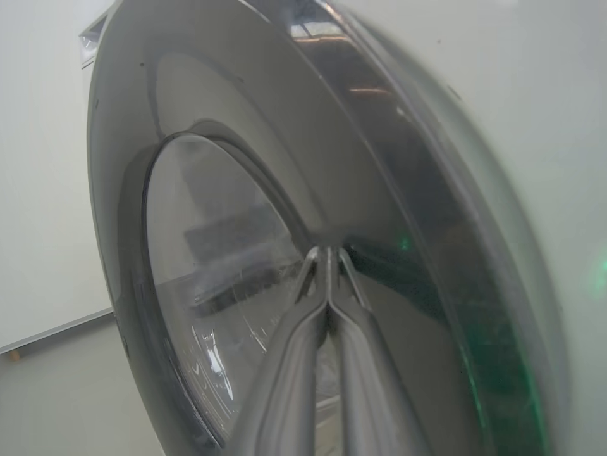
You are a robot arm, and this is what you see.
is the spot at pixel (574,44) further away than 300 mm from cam No
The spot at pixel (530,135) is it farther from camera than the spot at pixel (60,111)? No
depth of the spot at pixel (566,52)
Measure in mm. Close to 111 mm.
